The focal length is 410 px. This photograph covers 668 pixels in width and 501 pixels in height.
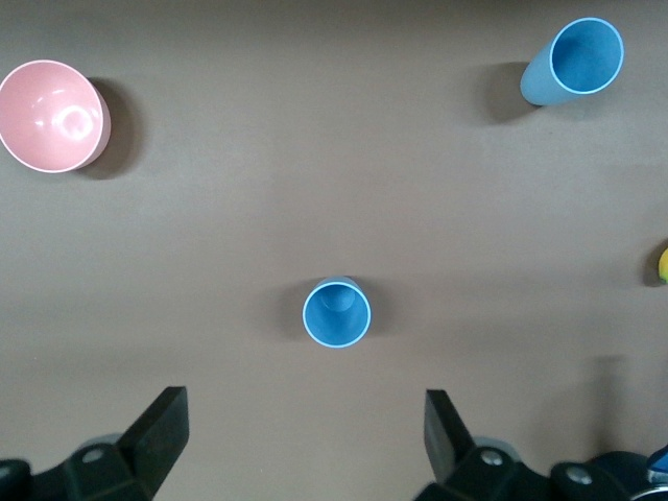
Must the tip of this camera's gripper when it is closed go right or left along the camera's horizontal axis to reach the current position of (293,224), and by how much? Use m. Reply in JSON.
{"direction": "left", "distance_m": 0.048}

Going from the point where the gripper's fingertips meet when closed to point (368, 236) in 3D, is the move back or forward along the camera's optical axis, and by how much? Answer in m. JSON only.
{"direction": "forward", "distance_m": 0.394}

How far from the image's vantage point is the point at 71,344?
58.7 centimetres

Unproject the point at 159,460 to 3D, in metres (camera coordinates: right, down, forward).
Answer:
(-0.056, 0.066, 0.126)

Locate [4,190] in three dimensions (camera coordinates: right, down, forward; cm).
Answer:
(-46.5, -8.6, 56.0)

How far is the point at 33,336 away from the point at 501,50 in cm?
76.7

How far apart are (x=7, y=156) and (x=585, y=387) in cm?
87.9

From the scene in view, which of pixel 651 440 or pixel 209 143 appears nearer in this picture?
pixel 209 143

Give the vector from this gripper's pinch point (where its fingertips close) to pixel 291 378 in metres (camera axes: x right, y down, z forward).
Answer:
(-0.055, 0.124, 0.423)

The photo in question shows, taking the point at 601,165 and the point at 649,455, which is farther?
the point at 649,455

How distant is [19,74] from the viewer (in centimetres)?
49.8

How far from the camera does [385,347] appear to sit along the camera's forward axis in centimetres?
57.8

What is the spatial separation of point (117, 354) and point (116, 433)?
125mm

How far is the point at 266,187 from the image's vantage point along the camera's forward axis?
0.552 meters

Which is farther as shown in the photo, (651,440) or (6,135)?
(651,440)

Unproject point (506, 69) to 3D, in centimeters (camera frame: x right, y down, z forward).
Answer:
(22.4, -24.0, 52.7)

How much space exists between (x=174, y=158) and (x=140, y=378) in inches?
12.78

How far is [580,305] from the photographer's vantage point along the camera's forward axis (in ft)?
1.851

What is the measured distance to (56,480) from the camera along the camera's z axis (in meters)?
0.099

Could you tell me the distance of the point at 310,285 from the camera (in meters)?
0.569

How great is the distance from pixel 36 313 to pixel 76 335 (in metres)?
0.066

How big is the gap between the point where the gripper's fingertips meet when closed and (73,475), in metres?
0.085

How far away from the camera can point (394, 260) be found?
0.562 meters

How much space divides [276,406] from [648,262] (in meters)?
0.565

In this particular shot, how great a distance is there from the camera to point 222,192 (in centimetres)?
55.4
